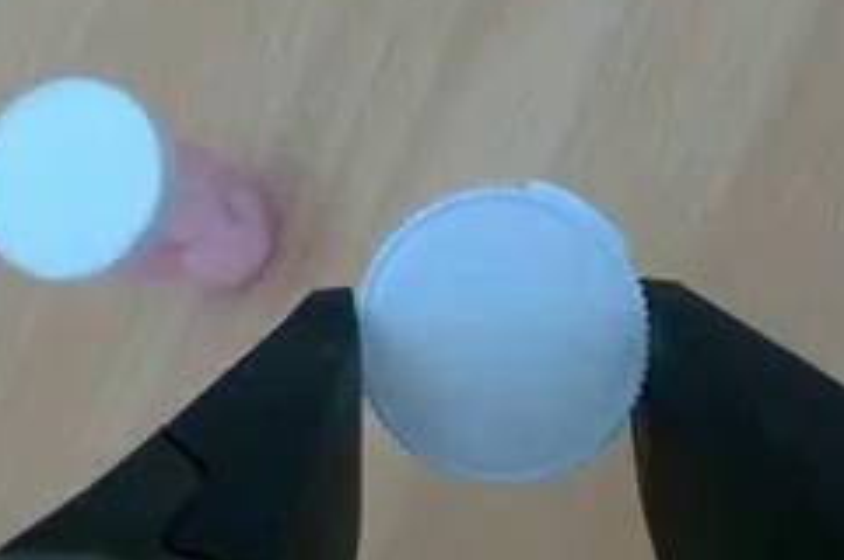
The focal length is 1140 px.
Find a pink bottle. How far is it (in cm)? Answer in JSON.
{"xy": [110, 201], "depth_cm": 14.3}
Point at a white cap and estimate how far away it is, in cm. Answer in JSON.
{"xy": [499, 302], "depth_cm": 10.2}
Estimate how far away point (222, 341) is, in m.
0.198
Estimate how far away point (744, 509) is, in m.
0.077
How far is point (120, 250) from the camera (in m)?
0.143
